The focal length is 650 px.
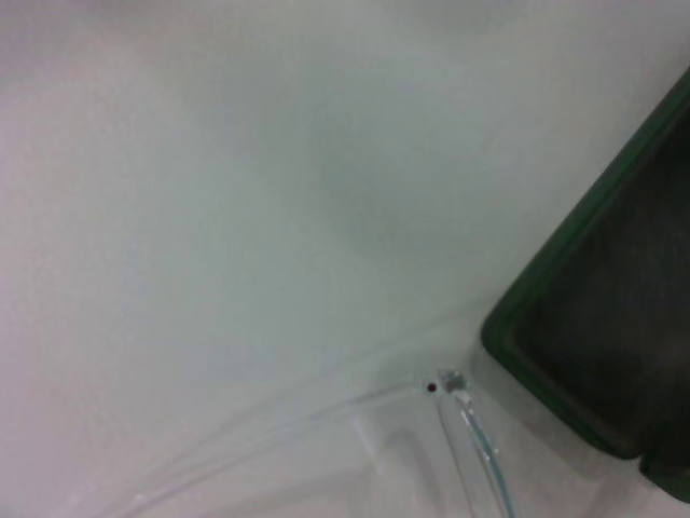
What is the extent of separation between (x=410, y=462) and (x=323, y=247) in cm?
7.9

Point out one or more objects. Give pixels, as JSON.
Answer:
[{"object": "glasses", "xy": [444, 382]}]

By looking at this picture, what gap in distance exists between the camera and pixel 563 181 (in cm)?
23.6

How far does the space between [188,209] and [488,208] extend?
102mm

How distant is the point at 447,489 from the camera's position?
22.6 centimetres

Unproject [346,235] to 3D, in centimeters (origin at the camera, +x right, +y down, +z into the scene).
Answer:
(-0.2, -0.8, 21.8)

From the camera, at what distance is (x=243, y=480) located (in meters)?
0.210

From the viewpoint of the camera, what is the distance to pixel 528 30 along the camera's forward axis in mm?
233

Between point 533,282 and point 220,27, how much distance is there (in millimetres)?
134

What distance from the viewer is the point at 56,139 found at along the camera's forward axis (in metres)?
0.199

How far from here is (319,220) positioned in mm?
216

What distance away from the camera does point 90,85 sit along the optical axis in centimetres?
20.1

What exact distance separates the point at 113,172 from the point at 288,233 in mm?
57

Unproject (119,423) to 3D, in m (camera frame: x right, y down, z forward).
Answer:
(-0.072, 0.050, 0.202)

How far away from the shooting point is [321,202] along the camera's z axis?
0.709 feet
